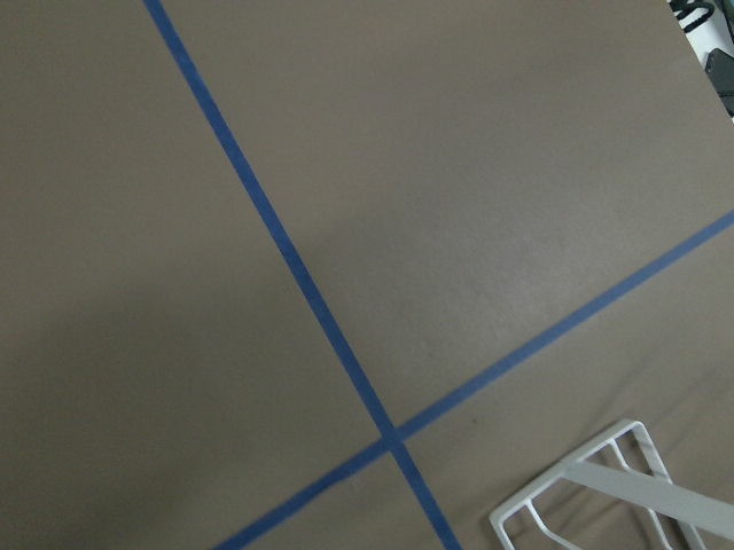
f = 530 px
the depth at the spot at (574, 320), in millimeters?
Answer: 397 mm
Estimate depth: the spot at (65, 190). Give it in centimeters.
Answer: 32.2 cm
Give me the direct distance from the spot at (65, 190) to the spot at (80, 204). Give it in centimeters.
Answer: 1.2 cm
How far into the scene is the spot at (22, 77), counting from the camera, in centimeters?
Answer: 32.5 cm
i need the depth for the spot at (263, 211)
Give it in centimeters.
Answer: 35.0 cm
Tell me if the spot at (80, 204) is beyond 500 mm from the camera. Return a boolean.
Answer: false
